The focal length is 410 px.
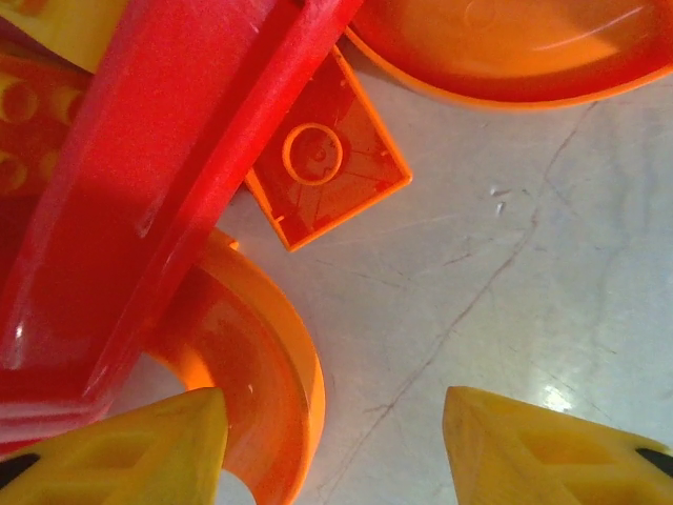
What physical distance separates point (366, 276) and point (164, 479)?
62mm

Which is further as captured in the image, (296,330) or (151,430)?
(296,330)

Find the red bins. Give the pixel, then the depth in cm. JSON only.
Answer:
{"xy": [159, 159], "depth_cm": 6.8}

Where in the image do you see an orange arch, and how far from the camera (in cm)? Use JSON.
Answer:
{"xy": [268, 363], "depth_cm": 9.8}

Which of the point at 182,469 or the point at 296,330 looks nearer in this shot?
the point at 182,469

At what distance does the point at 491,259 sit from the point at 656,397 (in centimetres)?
5.0

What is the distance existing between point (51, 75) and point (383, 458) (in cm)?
12.6

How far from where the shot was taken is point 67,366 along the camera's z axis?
3.34 inches

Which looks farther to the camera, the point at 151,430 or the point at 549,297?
the point at 549,297

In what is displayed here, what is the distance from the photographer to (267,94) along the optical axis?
2.64 inches

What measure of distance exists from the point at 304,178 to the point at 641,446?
0.249 ft

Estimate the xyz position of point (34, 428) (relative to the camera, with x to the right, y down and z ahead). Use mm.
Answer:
(-63, 37, 87)

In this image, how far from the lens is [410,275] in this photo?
0.334ft

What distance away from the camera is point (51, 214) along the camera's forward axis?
0.067 metres

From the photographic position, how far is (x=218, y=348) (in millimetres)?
102

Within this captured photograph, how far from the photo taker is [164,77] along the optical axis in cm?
6.1

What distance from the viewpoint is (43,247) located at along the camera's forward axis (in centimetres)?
6.9

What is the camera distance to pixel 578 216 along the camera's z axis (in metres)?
0.090

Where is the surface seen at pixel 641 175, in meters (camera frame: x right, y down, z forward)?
(0.065, -0.016, 0.085)
